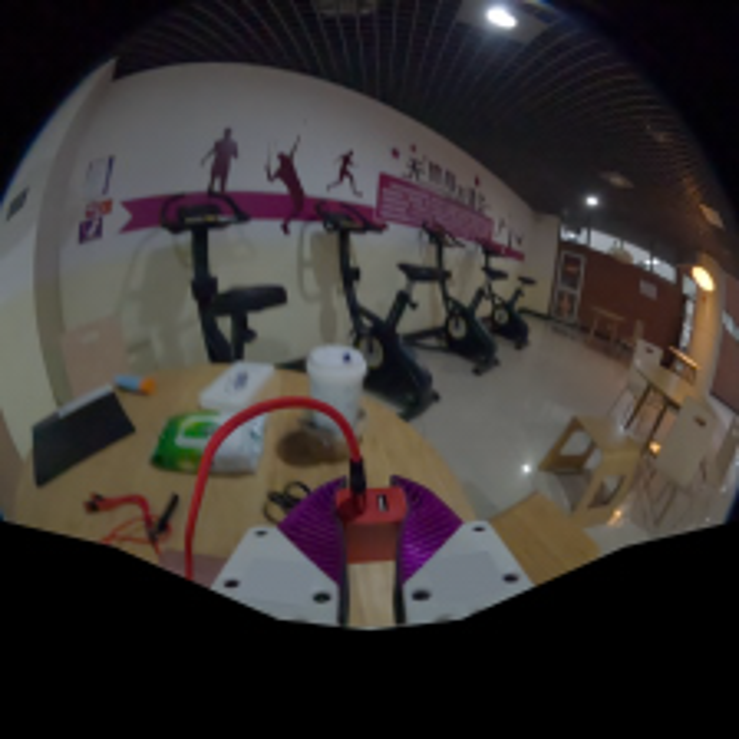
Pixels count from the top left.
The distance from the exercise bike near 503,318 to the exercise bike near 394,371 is 105.1 inches.
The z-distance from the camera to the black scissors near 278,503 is 13.0 inches.
